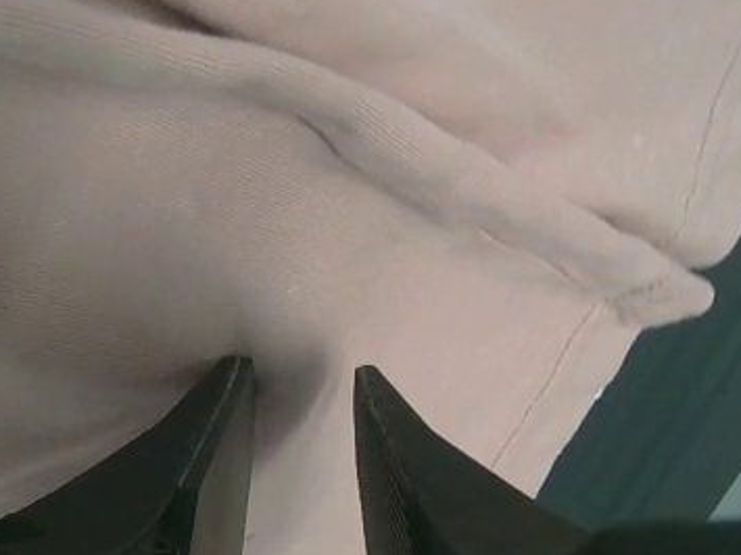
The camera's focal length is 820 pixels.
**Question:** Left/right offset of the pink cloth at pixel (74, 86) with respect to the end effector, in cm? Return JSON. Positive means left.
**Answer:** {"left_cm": 3.0}

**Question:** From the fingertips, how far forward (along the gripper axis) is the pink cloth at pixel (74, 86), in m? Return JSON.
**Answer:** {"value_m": 0.011}

